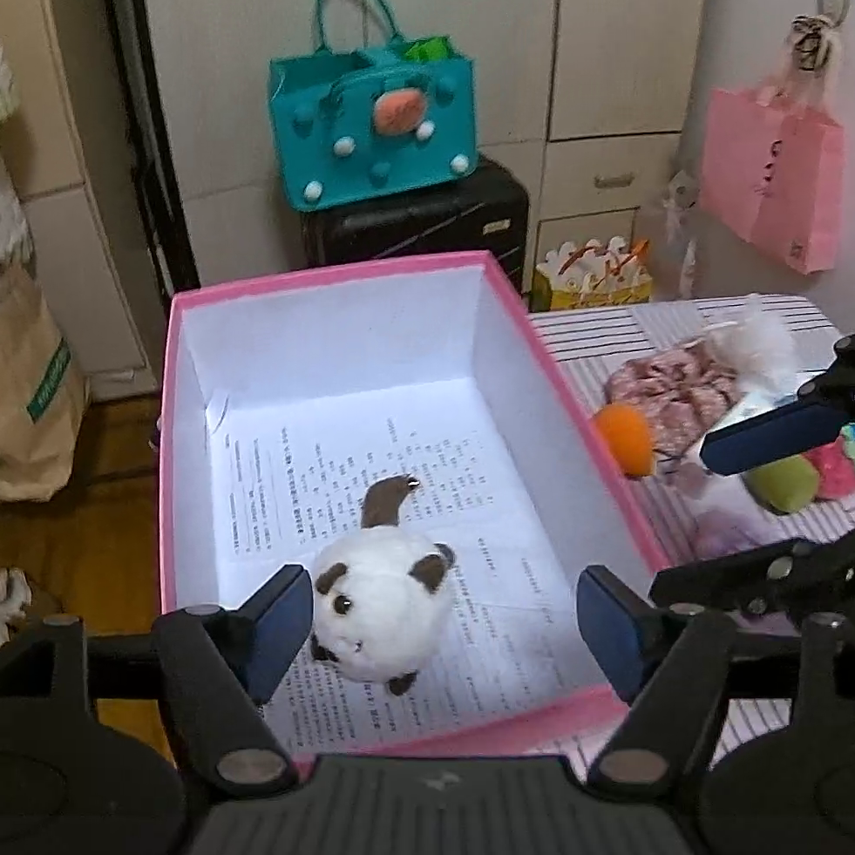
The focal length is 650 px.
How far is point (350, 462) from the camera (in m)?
0.427
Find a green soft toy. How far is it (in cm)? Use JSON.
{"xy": [784, 486], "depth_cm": 39.1}
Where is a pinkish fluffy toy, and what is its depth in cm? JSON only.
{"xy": [671, 390], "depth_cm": 45.0}
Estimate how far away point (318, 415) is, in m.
0.453
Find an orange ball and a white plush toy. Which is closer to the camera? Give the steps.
Orange ball: at (627, 434), depth ≈ 41.2 cm
White plush toy: at (383, 600), depth ≈ 28.1 cm
Compare the depths: 28.1 < 41.2
Closer: white plush toy
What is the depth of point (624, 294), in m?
1.345
